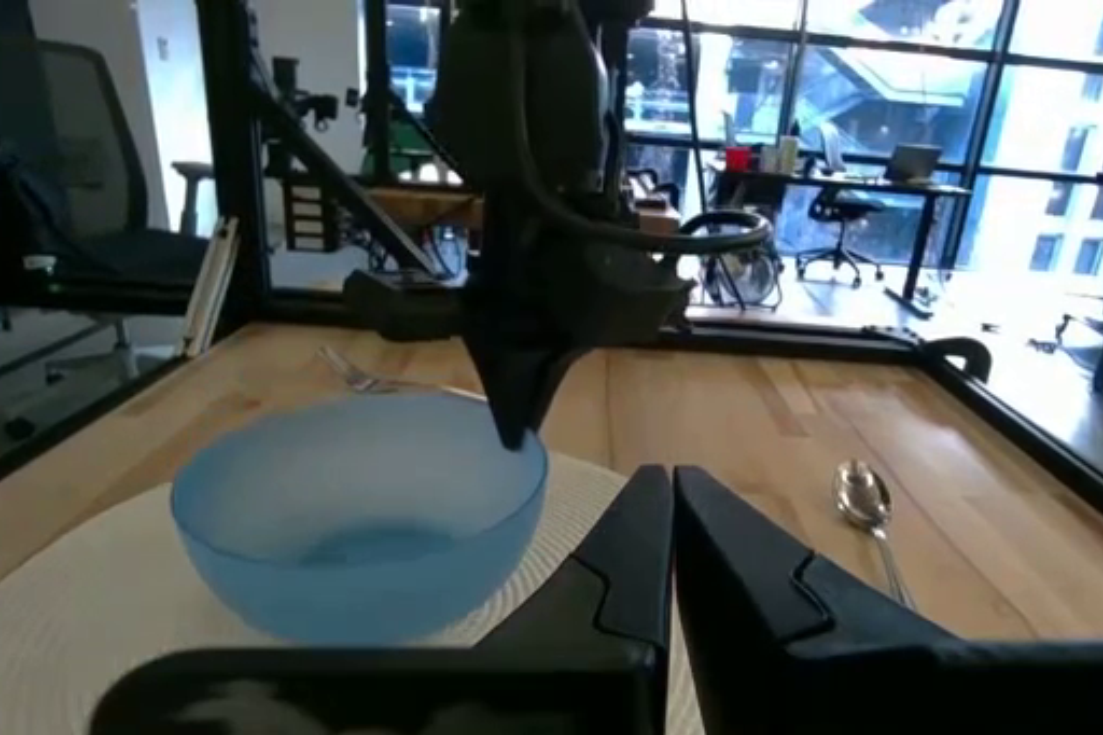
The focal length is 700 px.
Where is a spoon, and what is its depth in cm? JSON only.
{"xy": [860, 486], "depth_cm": 46.9}
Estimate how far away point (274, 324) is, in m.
0.73
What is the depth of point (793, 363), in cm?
75.5
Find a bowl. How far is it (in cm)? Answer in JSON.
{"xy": [356, 507], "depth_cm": 39.4}
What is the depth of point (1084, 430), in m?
2.88
